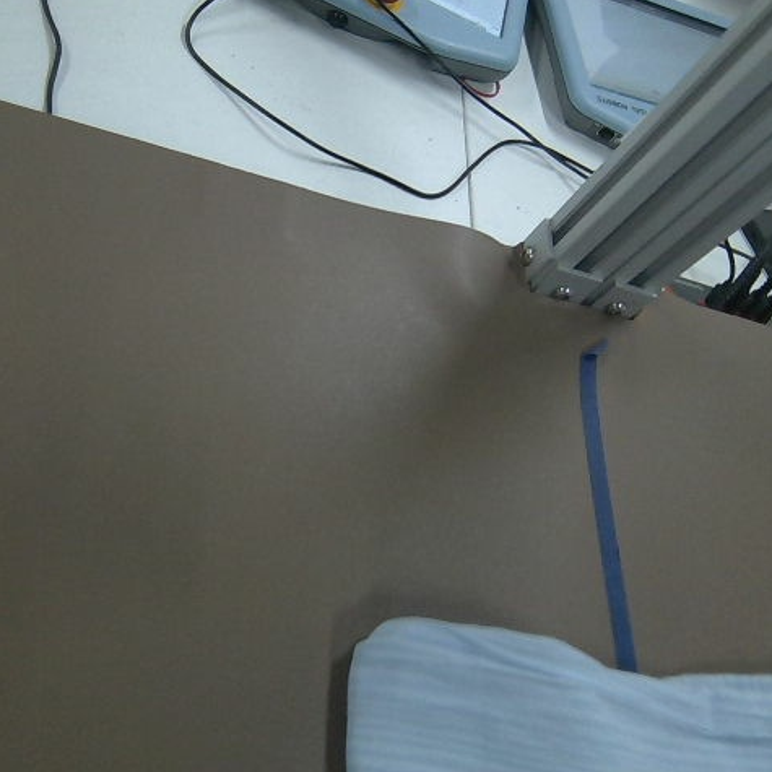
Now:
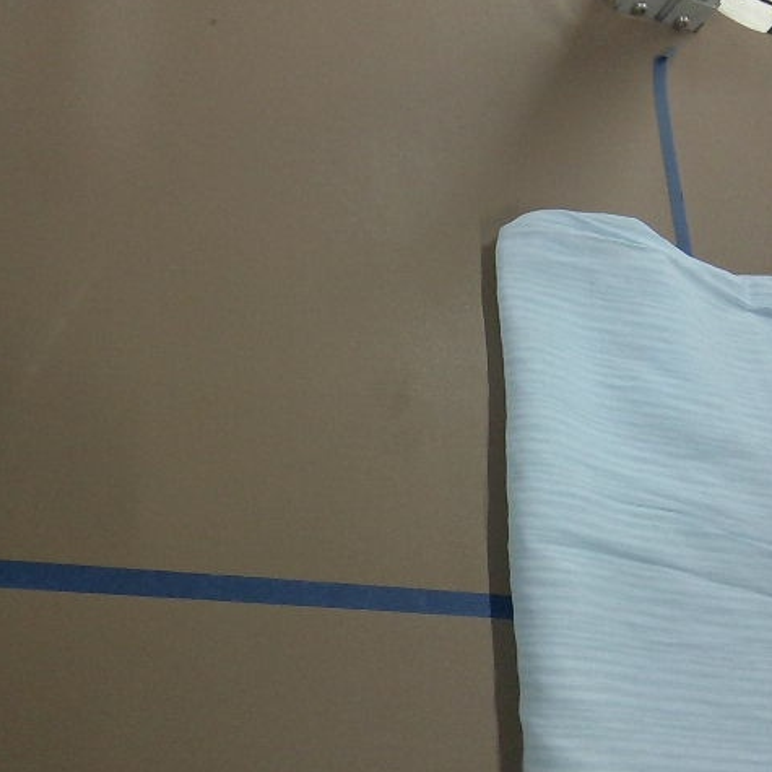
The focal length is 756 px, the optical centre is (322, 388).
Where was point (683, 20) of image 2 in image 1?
[617, 307]
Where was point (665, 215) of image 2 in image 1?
[596, 588]
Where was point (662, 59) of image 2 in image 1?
[591, 357]
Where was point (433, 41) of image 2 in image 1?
[284, 342]
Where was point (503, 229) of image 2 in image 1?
[359, 649]
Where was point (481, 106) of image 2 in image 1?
[344, 437]
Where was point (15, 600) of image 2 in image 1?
out of view
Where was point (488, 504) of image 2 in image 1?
out of view
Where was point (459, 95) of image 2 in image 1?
[313, 421]
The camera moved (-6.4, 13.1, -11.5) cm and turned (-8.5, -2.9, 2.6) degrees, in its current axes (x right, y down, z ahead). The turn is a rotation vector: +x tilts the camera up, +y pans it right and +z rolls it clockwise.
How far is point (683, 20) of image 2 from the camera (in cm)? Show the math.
Same point in image 1: (617, 307)
Lens distortion: small
Corrected for the turn = (617, 307) rotated by (8.5, 2.9, -2.6) degrees = (665, 173)
Disparity in y = 173 - 20 = 153 px
Pixels from centre = 173 - 388 = -215 px
Depth = (focal length * move down - pixels from centre * move ahead) / disparity = (756 * 13.1 - (-215) * (-11.5)) / 153 = (9903.6 - 2472.5) / 153 = 7431.1 / 153 = 48.6 cm
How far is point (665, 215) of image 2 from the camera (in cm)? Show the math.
Same point in image 1: (596, 588)
Lens distortion: small
Corrected for the turn = (596, 588) rotated by (8.5, 2.9, -2.6) degrees = (638, 461)
Disparity in y = 461 - 215 = 246 px
Pixels from centre = 461 - 388 = 73 px
Depth = (focal length * move down - pixels from centre * move ahead) / disparity = (756 * 13.1 - 73 * (-11.5)) / 246 = (9903.6 - (-839.5)) / 246 = 10743.1 / 246 = 43.7 cm
